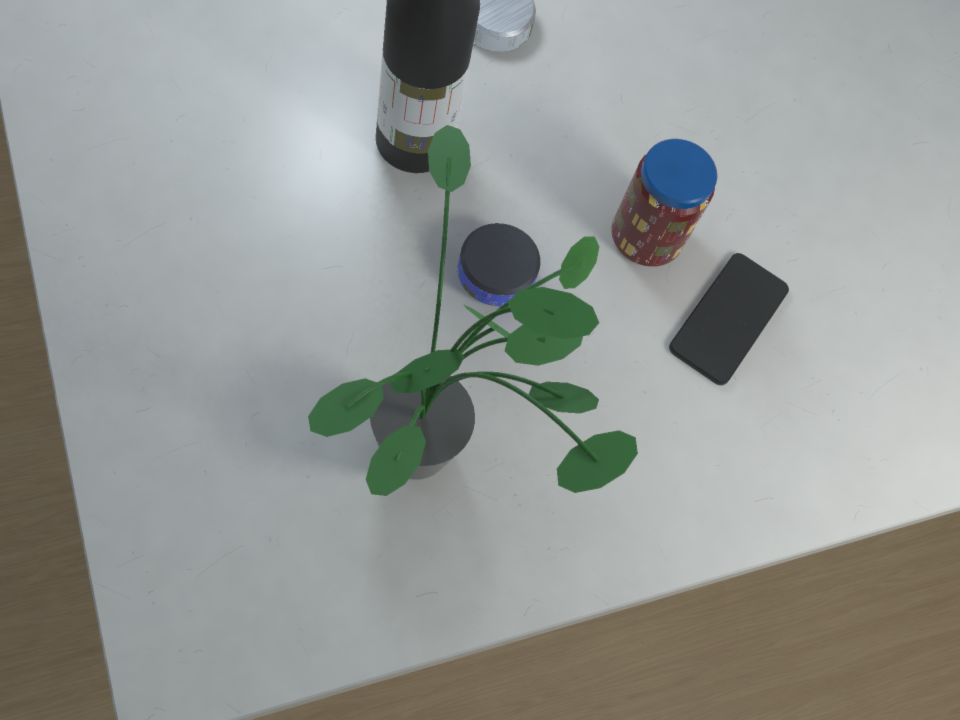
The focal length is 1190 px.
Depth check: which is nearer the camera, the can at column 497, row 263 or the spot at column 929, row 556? the can at column 497, row 263
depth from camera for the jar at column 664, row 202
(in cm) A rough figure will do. ~119 cm
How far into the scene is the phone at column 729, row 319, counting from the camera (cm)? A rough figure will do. ~128 cm
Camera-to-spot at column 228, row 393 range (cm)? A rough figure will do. ~119 cm
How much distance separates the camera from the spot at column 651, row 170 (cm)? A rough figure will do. ~119 cm
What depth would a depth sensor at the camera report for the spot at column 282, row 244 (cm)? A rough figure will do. ~126 cm
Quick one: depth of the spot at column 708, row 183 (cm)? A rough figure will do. ~119 cm
